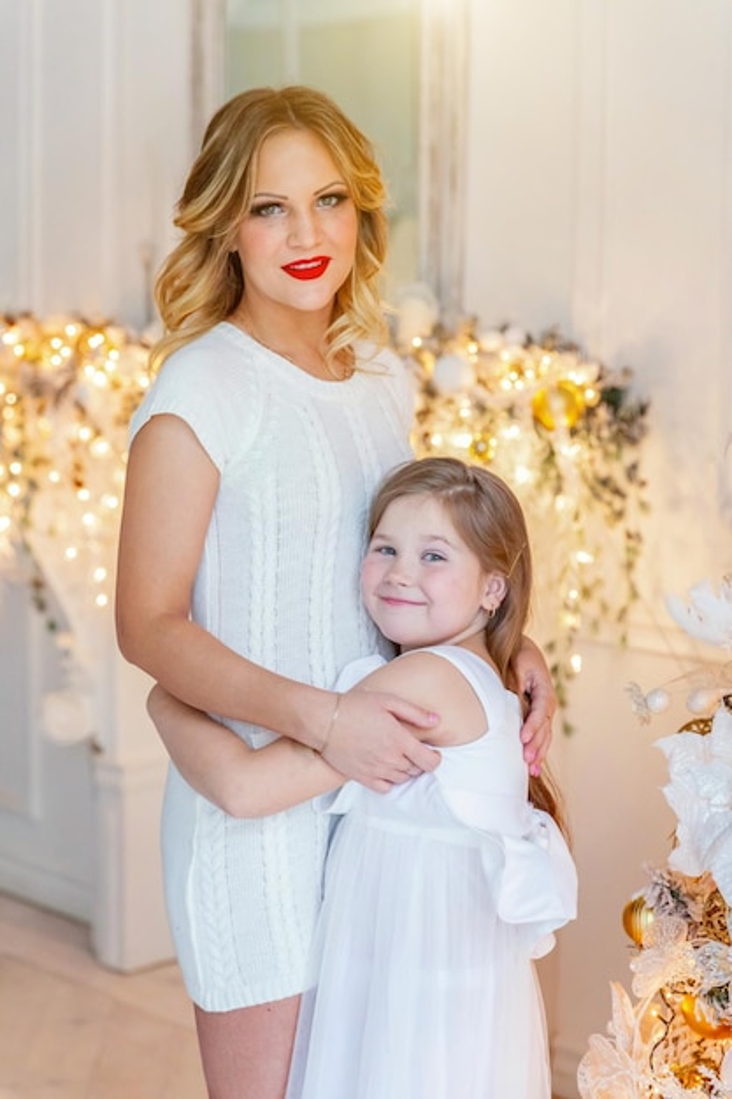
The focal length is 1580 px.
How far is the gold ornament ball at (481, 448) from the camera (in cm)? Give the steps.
Edge pixels: (484, 432), (484, 465)
Real size: about 6.4 cm
Apparent size = 465 - 432 = 33 px
Depth = focal length * real size / apparent size = 1580 * 6.4 / 33 = 306.4 cm
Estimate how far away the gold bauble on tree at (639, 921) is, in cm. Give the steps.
Edge pixels: (644, 897), (628, 938)
Real size: about 6.1 cm
Apparent size = sqrt((644 - 628)^2 + (938 - 897)^2) = 44 px
Depth = focal length * real size / apparent size = 1580 * 6.1 / 44 = 219.0 cm
